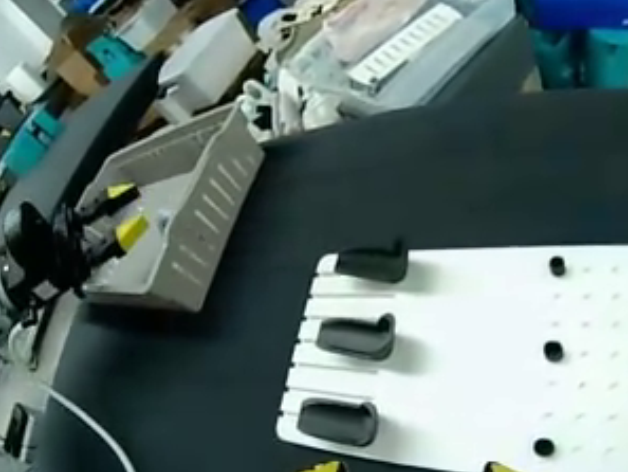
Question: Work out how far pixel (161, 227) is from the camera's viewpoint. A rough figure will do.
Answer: 61 centimeters

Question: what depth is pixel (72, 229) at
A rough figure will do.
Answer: 47 centimeters

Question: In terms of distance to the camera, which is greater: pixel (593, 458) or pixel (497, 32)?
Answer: pixel (497, 32)

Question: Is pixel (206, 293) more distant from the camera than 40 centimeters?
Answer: yes

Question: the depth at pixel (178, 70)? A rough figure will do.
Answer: 161 centimeters

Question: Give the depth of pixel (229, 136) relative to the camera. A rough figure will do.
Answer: 50 centimeters

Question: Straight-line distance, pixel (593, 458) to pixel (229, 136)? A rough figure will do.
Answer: 47 centimeters

